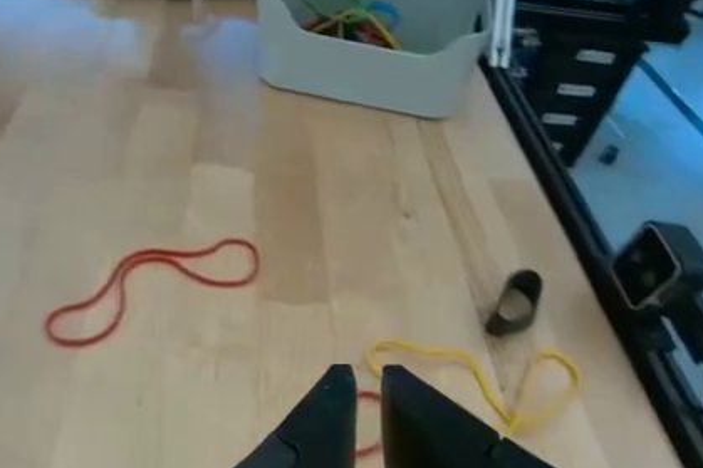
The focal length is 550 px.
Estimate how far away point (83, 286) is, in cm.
32.1
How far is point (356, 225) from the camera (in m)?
0.39
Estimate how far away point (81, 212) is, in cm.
36.0
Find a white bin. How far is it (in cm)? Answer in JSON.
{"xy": [408, 81], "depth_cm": 45.7}
